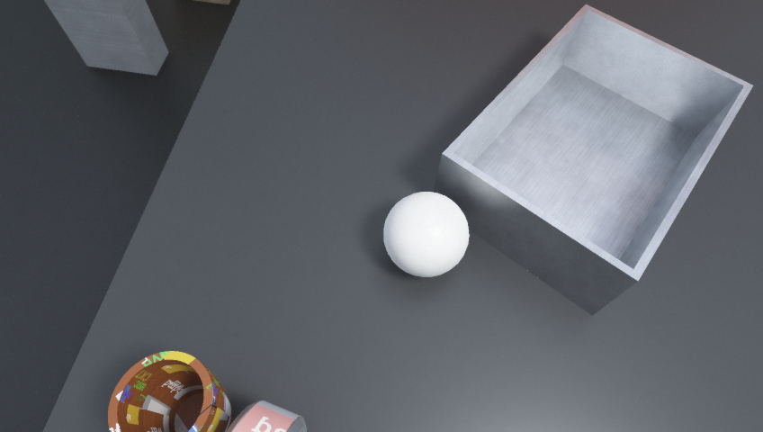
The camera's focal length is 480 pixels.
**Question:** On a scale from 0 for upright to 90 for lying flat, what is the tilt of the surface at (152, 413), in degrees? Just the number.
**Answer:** 6

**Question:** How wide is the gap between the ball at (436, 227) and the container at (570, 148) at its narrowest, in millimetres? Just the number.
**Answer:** 11

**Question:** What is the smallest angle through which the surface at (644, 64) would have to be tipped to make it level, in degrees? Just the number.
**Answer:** 90

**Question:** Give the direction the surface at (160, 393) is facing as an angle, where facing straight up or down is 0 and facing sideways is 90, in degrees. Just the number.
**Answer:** 84

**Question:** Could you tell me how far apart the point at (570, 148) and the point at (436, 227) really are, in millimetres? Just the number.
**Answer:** 194

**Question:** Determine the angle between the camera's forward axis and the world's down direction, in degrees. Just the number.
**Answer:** 30

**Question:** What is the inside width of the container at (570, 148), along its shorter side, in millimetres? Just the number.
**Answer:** 149

